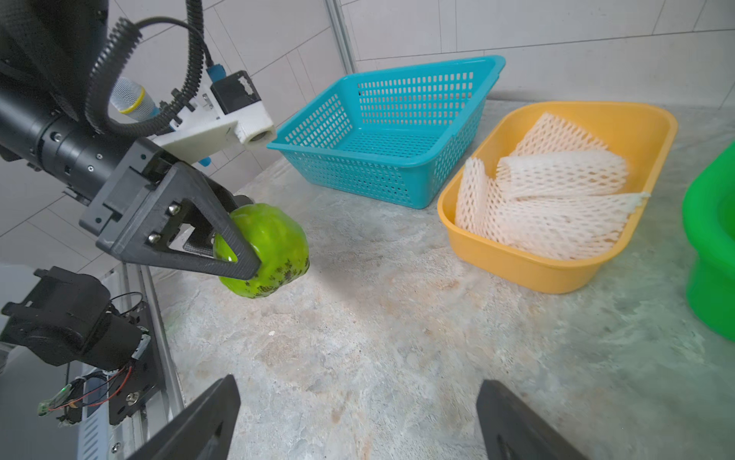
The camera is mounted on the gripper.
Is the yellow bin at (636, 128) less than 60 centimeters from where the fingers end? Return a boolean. True
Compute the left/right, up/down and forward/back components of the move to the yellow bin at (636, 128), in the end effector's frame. Right: 31.8 centimeters, up: 6.7 centimeters, forward: 25.9 centimeters
